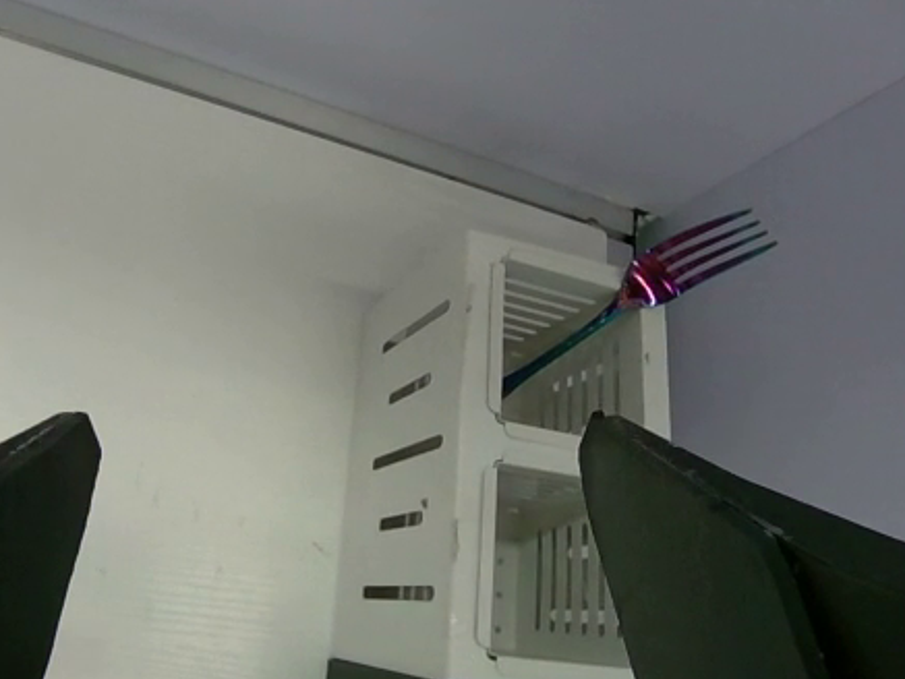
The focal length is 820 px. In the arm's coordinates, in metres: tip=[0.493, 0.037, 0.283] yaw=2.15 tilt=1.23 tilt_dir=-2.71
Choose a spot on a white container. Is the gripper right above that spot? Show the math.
White container: pixel (506, 466)
Going straight down, the gripper lands at: (132, 544)
Offset right in the image ≈ 0.133 m
Offset up in the image ≈ 0.026 m
Image right, in the arm's axes = (cos(yaw), sin(yaw)) = (cos(2.15), sin(2.15)) = (-0.547, 0.837)
Image up, in the arm's axes = (-sin(yaw), cos(yaw)) = (-0.837, -0.547)
Move = offset right · image right + offset up · image up = 0.133 · (-0.547, 0.837) + 0.026 · (-0.837, -0.547) = (-0.095, 0.097) m
New position = tip + move = (0.493, 0.037) + (-0.095, 0.097) = (0.398, 0.134) m
Length of the move = √((-0.095)² + 0.097²) = 0.136 m
Lined up (within 0.02 m)? 0.136 ≥ 0.02, so no
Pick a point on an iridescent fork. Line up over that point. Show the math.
Iridescent fork: pixel (682, 263)
Going straight down, the gripper lands at: (132, 544)
Offset right in the image ≈ 0.217 m
Offset up in the image ≈ 0.118 m
Image right, in the arm's axes = (cos(yaw), sin(yaw)) = (cos(2.15), sin(2.15)) = (-0.547, 0.837)
Image up, in the arm's axes = (-sin(yaw), cos(yaw)) = (-0.837, -0.547)
Move = offset right · image right + offset up · image up = 0.217 · (-0.547, 0.837) + 0.118 · (-0.837, -0.547) = (-0.217, 0.117) m
New position = tip + move = (0.493, 0.037) + (-0.217, 0.117) = (0.276, 0.154) m
Length of the move = √((-0.217)² + 0.117²) = 0.247 m
Lined up to begin with (within 0.02 m)? 0.247 ≥ 0.02, so no
